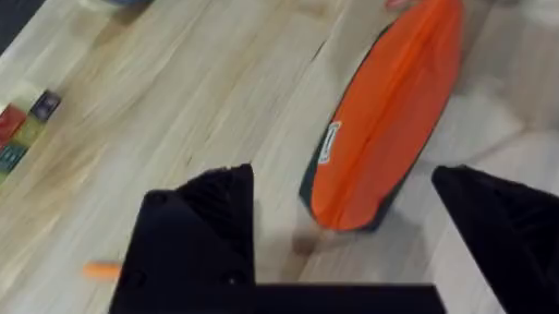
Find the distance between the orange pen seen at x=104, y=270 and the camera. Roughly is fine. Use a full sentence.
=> In this image, the depth of the orange pen seen at x=104, y=270 is roughly 14 inches.
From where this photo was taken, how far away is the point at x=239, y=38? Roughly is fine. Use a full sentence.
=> Seen from the camera, the point at x=239, y=38 lies at a depth of 17 inches.
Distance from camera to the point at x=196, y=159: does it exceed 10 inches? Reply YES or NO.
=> YES.
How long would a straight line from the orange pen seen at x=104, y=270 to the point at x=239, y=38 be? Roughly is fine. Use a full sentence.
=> A straight line from the orange pen seen at x=104, y=270 to the point at x=239, y=38 would be 11 inches long.
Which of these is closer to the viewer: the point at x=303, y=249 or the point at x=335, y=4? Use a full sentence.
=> Measured from the camera, the closer of the point at x=303, y=249 and the point at x=335, y=4 is the point at x=303, y=249.
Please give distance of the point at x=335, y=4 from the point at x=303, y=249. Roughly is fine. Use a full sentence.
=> The estimated distance from the point at x=303, y=249 to the point at x=335, y=4 is 10 inches.
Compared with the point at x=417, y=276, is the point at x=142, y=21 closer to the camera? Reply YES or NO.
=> NO.
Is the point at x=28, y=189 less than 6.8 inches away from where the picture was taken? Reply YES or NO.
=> NO.
